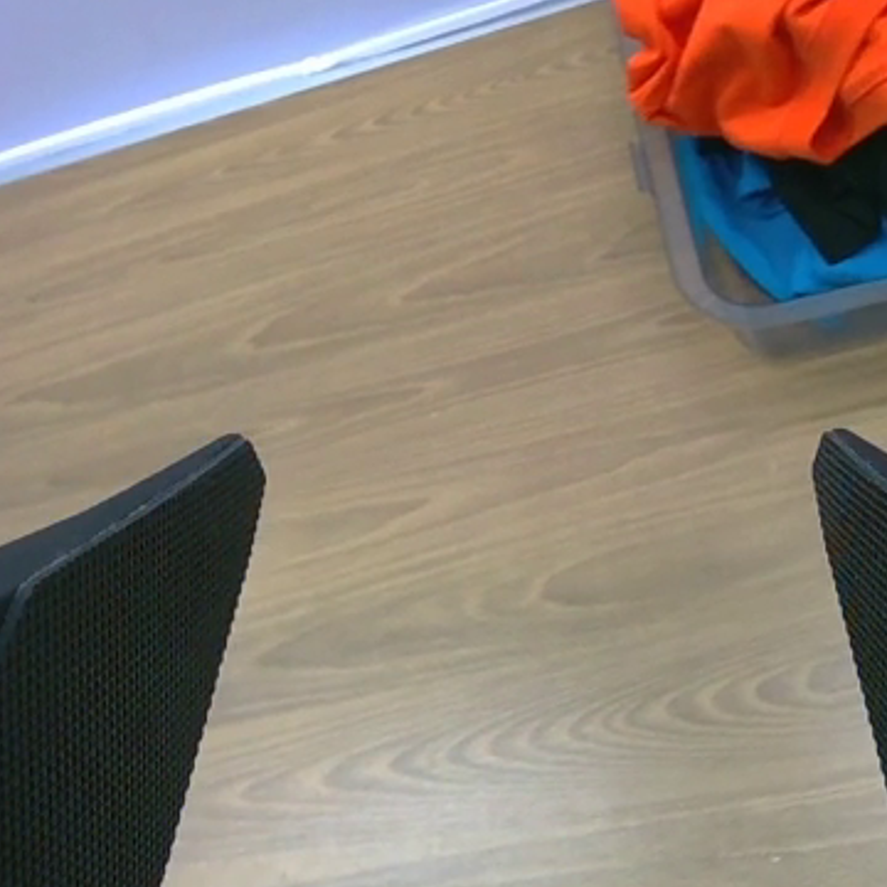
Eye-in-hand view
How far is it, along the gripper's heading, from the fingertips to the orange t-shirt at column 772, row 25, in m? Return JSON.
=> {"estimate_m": 0.310}
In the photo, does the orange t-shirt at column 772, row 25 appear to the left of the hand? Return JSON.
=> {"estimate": false}
